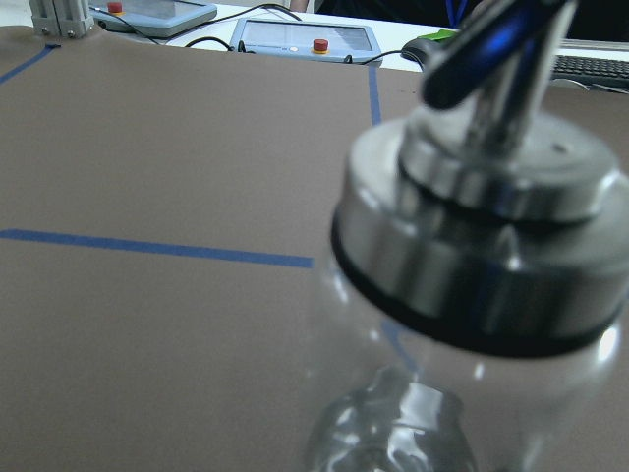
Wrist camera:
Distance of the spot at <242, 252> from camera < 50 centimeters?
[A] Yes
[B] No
A

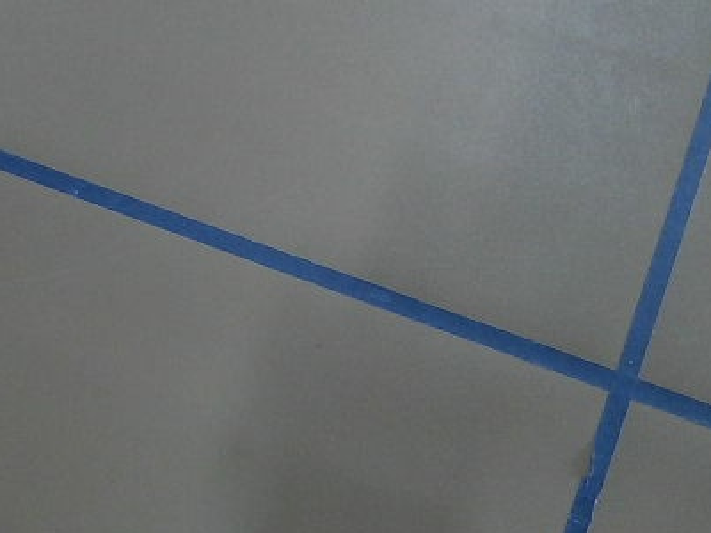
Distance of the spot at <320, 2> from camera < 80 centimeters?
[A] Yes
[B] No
A

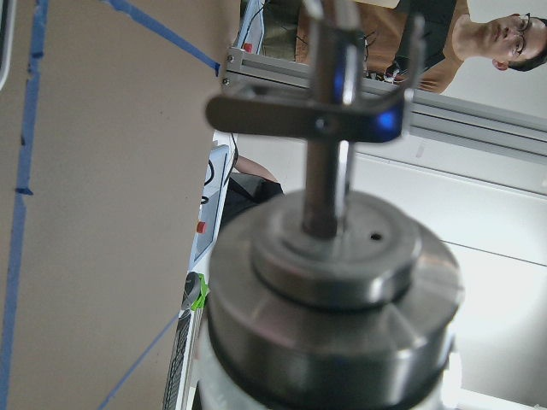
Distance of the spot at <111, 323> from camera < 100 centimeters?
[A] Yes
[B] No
A

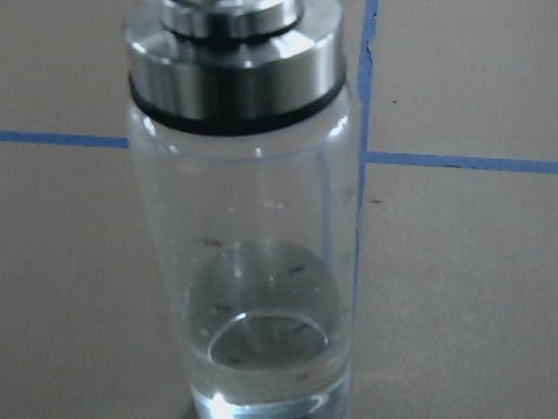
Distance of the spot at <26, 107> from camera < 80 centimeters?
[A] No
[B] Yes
B

